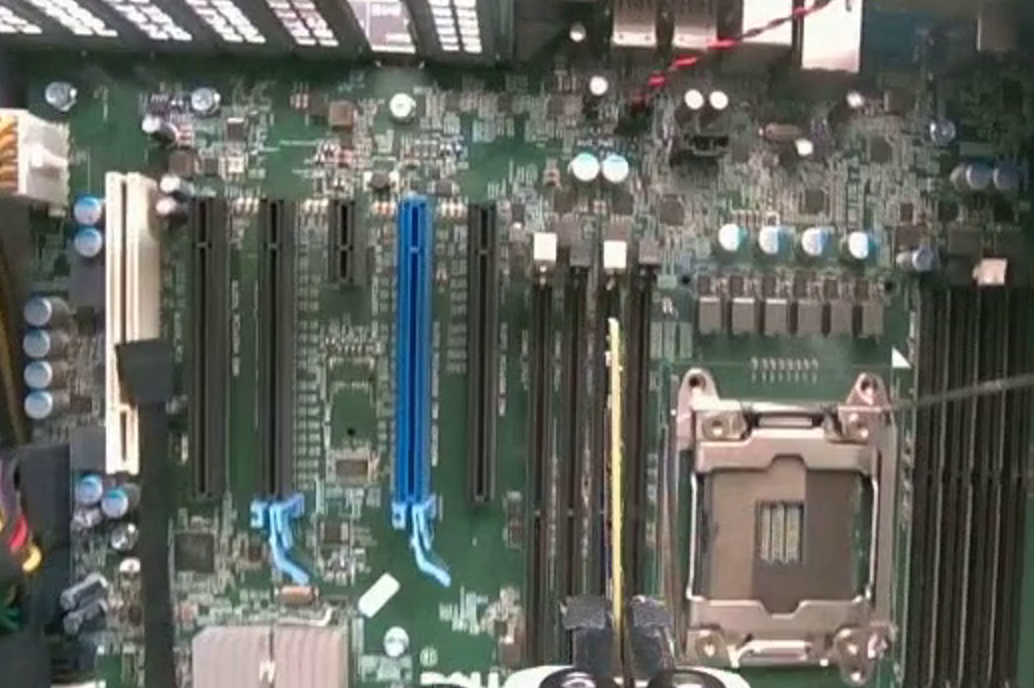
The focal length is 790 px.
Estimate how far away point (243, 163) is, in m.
0.236
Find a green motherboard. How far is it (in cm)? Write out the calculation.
Pixel: (405, 253)
Edge pixels: (55, 415), (948, 386)
Apparent size = sqrt((948 - 55)^2 + (415 - 386)^2) = 893 px
Real size: about 27.8 cm
Distance from the camera = focal length * real size / apparent size = 790 * 27.8 / 893 = 24.6 cm
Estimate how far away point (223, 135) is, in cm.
23.6
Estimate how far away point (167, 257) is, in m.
0.235
